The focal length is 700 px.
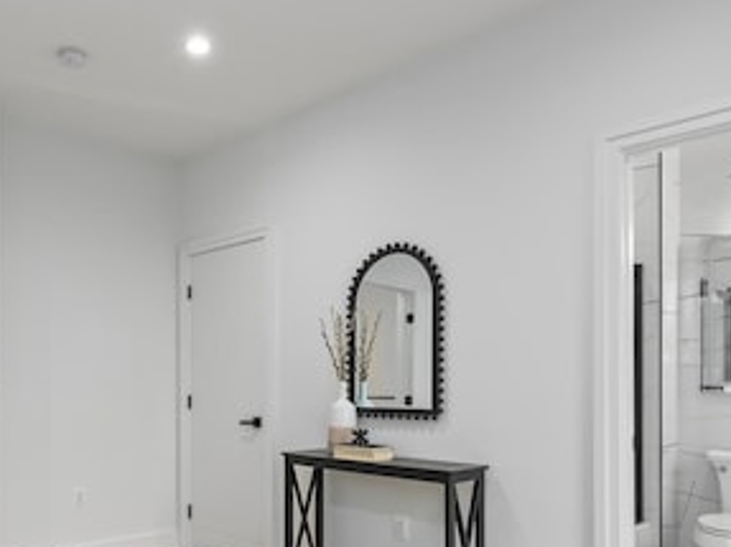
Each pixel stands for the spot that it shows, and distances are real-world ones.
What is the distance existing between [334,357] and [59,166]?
2060mm

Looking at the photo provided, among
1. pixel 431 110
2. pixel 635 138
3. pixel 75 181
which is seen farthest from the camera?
pixel 75 181

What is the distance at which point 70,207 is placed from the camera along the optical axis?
4.13 metres

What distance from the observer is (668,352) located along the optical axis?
429cm

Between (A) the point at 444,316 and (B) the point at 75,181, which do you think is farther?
(B) the point at 75,181

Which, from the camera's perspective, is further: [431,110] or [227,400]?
[227,400]

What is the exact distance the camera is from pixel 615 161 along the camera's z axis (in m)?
2.95

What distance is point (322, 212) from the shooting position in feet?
12.9

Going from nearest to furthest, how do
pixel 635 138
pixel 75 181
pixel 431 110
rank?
pixel 635 138, pixel 431 110, pixel 75 181

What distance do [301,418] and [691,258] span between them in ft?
8.24

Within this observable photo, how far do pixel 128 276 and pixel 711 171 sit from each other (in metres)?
3.57

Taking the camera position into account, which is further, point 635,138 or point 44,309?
point 44,309

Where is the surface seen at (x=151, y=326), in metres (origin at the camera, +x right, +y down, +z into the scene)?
(-1.45, 0.36, 4.51)

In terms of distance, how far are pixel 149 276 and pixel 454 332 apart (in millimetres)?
2215

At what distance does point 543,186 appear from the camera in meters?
3.14

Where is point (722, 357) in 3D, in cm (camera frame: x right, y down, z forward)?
(199, 52, 448)

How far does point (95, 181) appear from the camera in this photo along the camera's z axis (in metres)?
4.29

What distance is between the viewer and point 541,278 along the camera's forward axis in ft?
10.2

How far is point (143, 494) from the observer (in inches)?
169

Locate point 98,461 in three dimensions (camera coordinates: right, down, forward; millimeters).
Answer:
(-1681, 1180, 4073)

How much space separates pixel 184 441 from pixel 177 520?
543mm

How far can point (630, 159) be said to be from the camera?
298cm

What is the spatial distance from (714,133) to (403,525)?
2.08 meters
